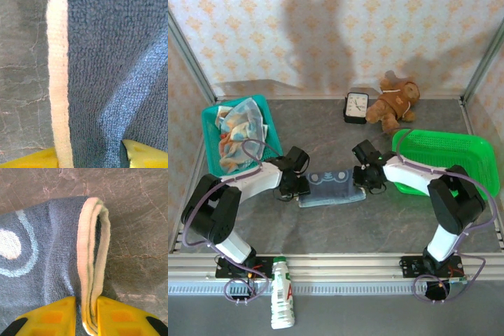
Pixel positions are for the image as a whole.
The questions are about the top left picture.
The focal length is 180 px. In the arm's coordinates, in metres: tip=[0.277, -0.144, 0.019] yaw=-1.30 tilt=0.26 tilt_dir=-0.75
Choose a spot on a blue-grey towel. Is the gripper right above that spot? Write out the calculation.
Blue-grey towel: pixel (138, 63)
Going straight down, the gripper lands at: (92, 149)
Gap right in the picture ≈ 0.022 m
Gap up in the picture ≈ 0.044 m
Picture right, in the arm's axes = (cos(yaw), sin(yaw)) = (cos(-1.30), sin(-1.30)) = (0.267, -0.964)
Picture up, in the arm's axes = (-sin(yaw), cos(yaw)) = (0.964, 0.267)
Move = gap right · picture right + gap up · picture up = 0.022 · (0.267, -0.964) + 0.044 · (0.964, 0.267) = (0.048, -0.009) m
New position = tip + move = (0.277, -0.144) + (0.048, -0.009) = (0.325, -0.153) m
Distance to move = √(0.048² + (-0.009)²) = 0.049 m
Lined up (within 0.02 m)? 0.049 ≥ 0.02, so no
